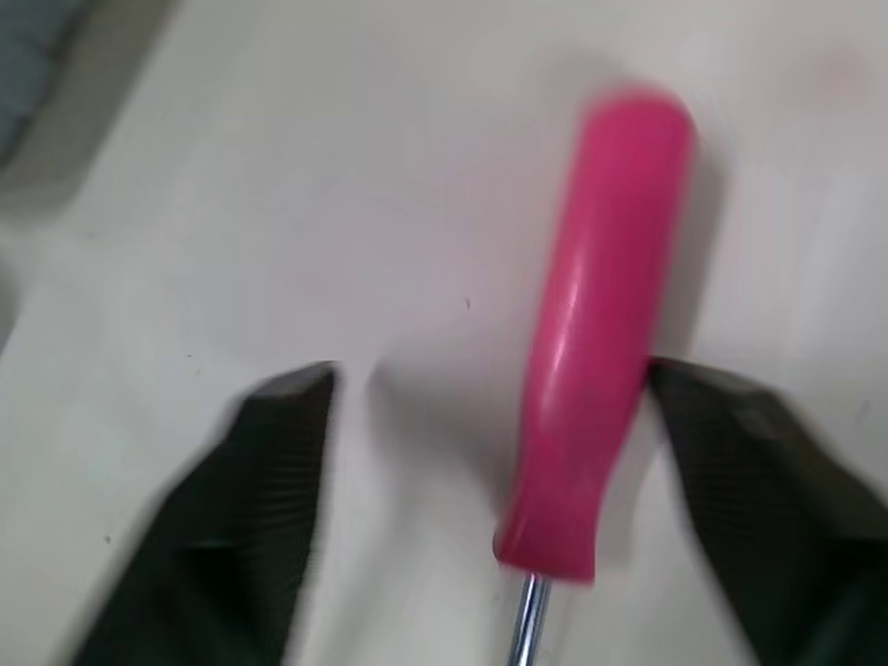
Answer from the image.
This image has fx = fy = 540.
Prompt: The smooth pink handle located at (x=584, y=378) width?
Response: 19 millimeters

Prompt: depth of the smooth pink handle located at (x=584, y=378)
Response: 90 millimeters

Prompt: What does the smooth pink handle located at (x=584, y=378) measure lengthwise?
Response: 84 millimeters

